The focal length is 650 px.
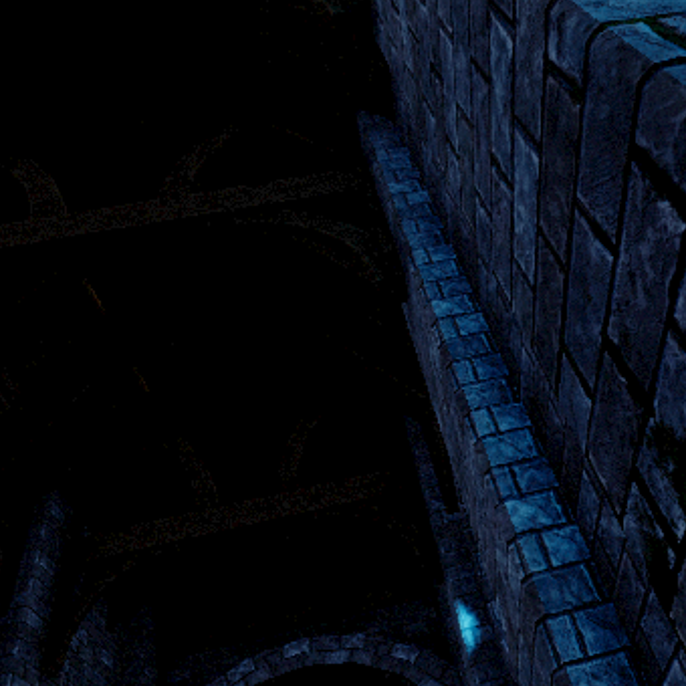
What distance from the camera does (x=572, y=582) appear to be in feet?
7.33

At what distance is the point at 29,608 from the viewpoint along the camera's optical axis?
727 centimetres

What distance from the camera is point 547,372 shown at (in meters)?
1.50

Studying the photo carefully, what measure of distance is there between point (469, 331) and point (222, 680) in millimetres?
7977

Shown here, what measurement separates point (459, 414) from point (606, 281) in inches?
86.2

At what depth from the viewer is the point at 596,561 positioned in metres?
2.25

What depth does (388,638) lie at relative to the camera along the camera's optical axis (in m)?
9.17

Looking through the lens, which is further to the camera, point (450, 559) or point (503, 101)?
point (450, 559)

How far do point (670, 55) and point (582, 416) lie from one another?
2.26ft

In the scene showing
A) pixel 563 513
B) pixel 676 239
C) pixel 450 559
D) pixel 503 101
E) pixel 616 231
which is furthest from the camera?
pixel 450 559

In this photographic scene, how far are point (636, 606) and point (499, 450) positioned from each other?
1.02 meters

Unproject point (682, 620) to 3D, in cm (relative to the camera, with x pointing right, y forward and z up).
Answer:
(56, 94, -46)

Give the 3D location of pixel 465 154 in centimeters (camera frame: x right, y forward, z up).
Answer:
(38, 200, 55)

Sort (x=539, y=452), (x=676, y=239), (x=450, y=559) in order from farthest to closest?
(x=450, y=559)
(x=539, y=452)
(x=676, y=239)

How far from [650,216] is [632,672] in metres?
1.76

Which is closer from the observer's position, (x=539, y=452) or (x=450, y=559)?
(x=539, y=452)

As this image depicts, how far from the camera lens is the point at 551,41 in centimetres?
116

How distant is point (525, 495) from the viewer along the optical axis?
259 cm

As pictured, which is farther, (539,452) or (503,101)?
(539,452)

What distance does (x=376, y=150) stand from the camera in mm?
5417

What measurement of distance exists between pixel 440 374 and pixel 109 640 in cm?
804

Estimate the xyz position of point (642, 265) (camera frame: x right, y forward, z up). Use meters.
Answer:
(0.45, 0.92, 0.11)

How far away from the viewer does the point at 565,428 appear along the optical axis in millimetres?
2371
